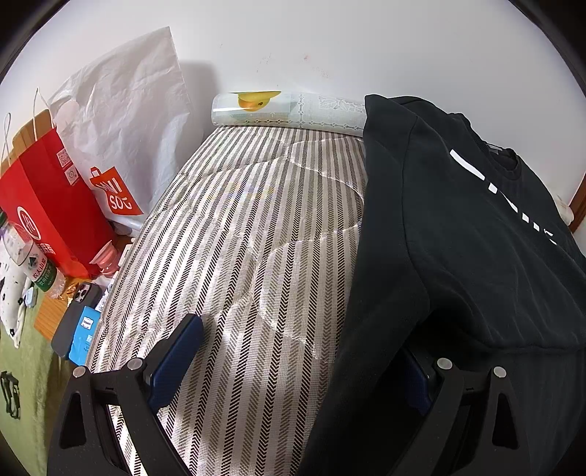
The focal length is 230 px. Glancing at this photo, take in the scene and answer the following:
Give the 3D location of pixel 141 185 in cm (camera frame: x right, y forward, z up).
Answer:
(-20.4, 24.9, 9.3)

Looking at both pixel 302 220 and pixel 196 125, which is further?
pixel 196 125

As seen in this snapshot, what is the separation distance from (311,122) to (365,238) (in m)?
0.192

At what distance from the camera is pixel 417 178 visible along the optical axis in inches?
6.18

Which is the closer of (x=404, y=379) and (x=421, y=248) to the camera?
(x=404, y=379)

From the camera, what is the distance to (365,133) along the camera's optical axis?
0.202 m

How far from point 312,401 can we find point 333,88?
347mm

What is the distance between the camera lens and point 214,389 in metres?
0.089

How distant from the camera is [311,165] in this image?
8.04 inches

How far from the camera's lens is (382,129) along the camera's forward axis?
0.635 feet

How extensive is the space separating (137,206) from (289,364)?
0.295m

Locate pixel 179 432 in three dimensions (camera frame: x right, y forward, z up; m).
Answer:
(-0.053, 0.072, -0.085)

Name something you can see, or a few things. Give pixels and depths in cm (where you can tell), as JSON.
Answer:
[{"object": "red paper bag", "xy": [51, 209]}, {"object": "white shopping bag", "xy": [125, 121], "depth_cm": 18.4}, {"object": "rolled sheet", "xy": [289, 110], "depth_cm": 23.4}, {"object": "striped mattress", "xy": [256, 238], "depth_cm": 14.6}, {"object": "sweatshirt", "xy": [458, 256]}, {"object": "phone", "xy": [70, 319]}]

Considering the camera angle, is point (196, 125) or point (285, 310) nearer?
point (285, 310)

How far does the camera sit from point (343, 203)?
17.2cm

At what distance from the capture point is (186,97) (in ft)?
0.748

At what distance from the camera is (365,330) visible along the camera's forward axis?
0.306 feet

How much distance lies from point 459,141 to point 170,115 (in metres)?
0.377
